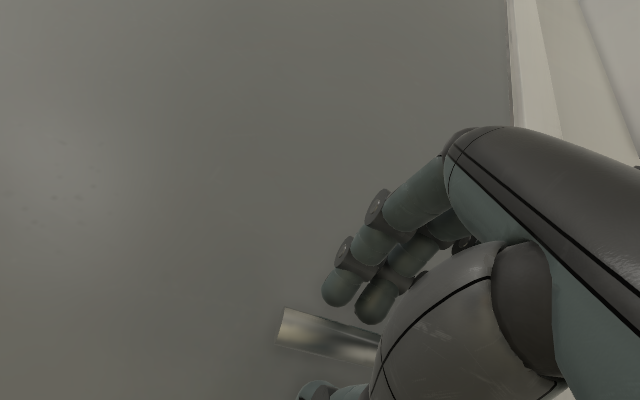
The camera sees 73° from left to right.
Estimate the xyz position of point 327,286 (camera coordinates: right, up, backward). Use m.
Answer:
(0.004, -0.042, -0.207)

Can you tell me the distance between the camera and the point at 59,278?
0.215 metres

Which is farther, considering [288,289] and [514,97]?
[514,97]

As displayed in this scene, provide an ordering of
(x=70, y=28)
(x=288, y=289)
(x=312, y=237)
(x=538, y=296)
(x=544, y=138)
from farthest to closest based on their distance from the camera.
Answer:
(x=70, y=28) > (x=312, y=237) > (x=288, y=289) > (x=544, y=138) > (x=538, y=296)

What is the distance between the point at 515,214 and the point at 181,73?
307 mm

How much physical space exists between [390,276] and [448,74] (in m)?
0.383

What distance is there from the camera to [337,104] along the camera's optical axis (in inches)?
15.54

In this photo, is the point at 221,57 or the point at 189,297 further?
the point at 221,57

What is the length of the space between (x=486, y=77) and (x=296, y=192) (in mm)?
373

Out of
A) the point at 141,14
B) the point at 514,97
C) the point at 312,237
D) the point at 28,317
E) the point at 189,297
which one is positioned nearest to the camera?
the point at 28,317

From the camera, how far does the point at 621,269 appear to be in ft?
0.212

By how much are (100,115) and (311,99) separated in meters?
0.173

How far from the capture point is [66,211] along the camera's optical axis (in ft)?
0.776

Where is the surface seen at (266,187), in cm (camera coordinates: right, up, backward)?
(-3.8, 0.9, -30.2)

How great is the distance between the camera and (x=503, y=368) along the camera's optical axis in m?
0.081

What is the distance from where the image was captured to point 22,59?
0.941 ft

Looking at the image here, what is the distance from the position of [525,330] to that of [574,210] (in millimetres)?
24

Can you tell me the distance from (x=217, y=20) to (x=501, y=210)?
374mm

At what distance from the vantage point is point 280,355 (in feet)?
0.770

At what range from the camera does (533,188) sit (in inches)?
3.58

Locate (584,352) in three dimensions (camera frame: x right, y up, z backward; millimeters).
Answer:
(40, -23, -66)

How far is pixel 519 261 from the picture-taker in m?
0.083

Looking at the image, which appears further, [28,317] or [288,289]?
[288,289]
